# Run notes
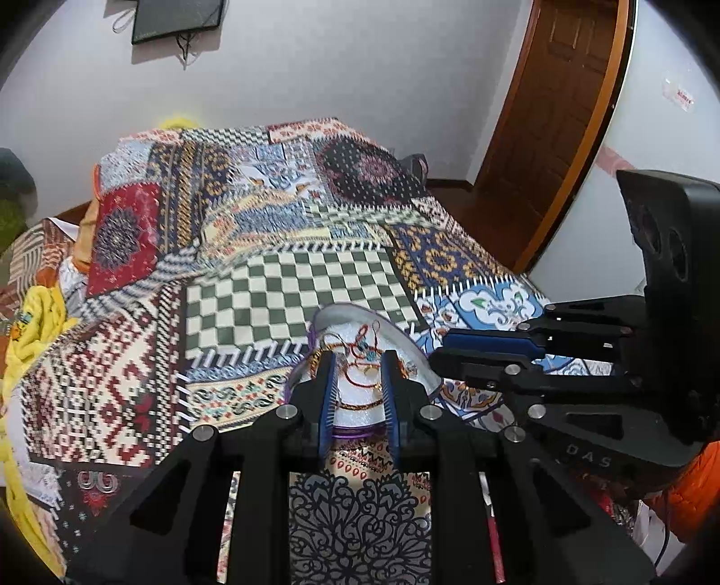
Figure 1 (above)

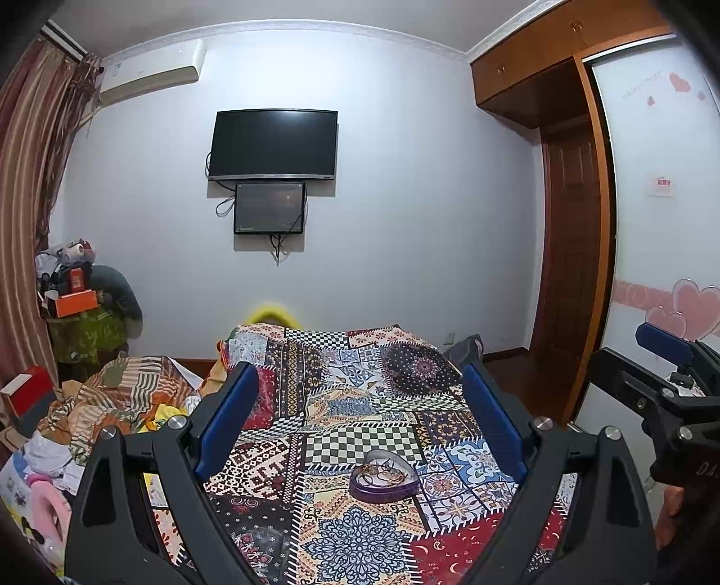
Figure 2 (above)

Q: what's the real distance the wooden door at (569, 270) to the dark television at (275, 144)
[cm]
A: Just about 216.8 centimetres.
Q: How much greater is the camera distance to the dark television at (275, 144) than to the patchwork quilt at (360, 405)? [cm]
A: The dark television at (275, 144) sits 71.4 centimetres further back.
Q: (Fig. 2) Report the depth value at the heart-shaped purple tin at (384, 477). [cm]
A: Looks like 34.6 centimetres.
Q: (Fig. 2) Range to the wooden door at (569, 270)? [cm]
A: The depth is 163.2 centimetres.
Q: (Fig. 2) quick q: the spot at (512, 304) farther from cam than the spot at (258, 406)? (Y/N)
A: Y
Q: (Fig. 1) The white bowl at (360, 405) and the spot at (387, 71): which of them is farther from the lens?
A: I think the spot at (387, 71).
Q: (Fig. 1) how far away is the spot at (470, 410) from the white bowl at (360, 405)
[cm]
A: The distance is about 9.0 centimetres.
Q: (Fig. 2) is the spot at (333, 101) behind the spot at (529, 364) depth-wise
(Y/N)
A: N
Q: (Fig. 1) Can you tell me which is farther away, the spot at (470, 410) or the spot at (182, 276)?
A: It's the spot at (182, 276).
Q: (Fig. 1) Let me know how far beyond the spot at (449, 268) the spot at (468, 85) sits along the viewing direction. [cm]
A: I'd say 106.2 centimetres.
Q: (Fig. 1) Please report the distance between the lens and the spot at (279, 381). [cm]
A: 17.9 centimetres or so.
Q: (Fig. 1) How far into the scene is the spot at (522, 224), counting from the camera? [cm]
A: It's 164.8 centimetres away.
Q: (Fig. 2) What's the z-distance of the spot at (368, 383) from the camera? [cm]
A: Close to 81.2 centimetres.
